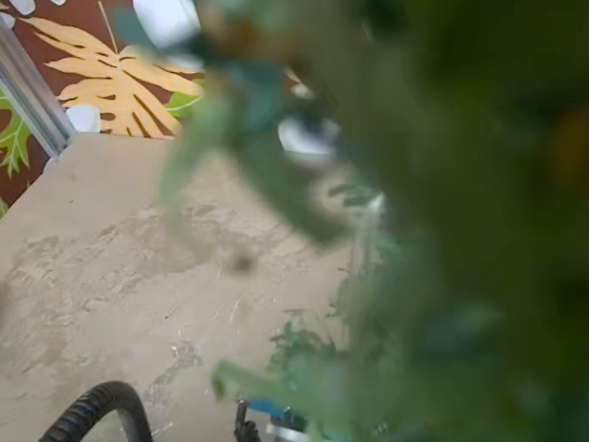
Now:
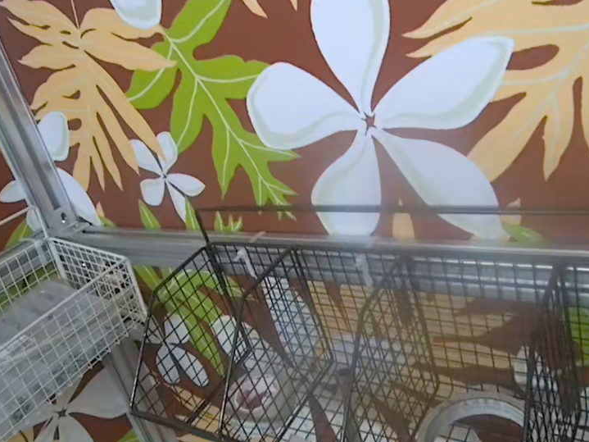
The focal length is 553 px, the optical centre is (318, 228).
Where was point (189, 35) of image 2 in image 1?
out of view
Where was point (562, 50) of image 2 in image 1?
out of view
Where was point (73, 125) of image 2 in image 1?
out of view
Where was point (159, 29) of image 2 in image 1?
out of view
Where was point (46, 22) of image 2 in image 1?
out of view
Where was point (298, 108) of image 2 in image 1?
out of view
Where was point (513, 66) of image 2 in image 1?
out of view
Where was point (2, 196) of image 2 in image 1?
out of view
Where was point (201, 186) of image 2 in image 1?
out of view
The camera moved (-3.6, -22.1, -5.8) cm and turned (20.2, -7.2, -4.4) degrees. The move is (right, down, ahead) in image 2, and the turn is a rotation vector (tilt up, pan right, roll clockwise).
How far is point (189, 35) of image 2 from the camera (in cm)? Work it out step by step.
In image 1: out of view, so can't triangulate
Depth by eye ≈ 48.0 cm
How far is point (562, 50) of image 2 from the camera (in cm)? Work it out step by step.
In image 1: out of view, so can't triangulate
Depth by eye ≈ 33.5 cm
